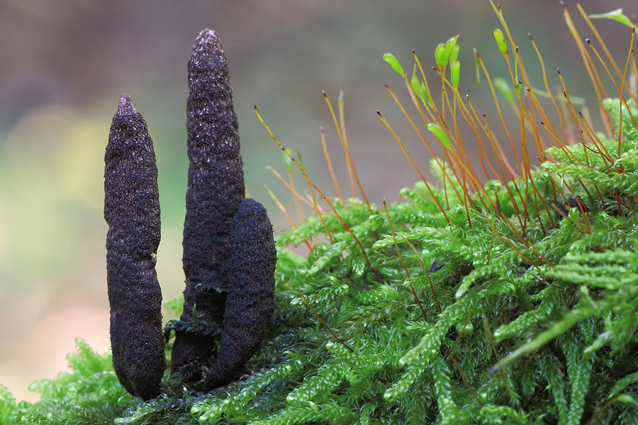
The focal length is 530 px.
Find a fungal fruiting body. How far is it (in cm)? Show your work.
Pixel: (206, 242)
Opposite edges: (186, 381), (200, 32)
Apparent size = √((200 - 186)² + (381 - 32)²) = 349 px
Physical size ≈ 5.0 cm
Distance = focal length × physical size / apparent size = 530 × 5.0 / 349 = 7.6 cm
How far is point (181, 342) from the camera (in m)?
0.083
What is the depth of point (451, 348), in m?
0.072
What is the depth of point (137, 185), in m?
0.074
